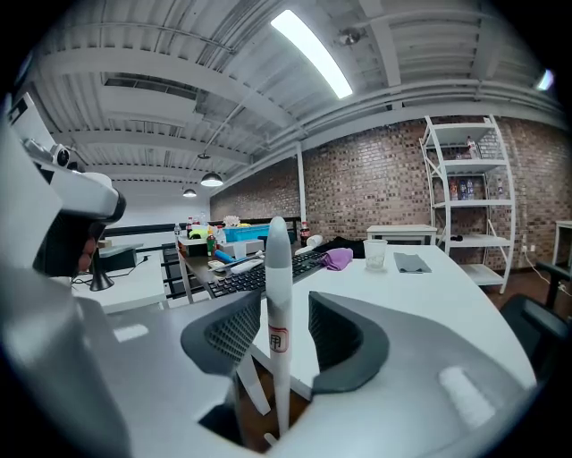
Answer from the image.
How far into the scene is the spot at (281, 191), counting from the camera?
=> 305.1 centimeters, roughly.
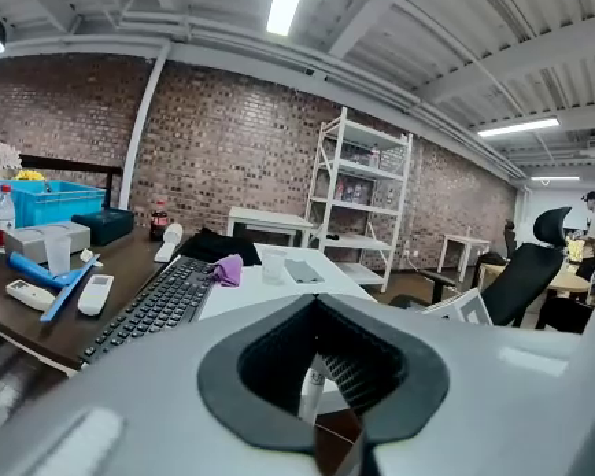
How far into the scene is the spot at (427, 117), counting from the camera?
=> 240.2 centimeters, roughly.
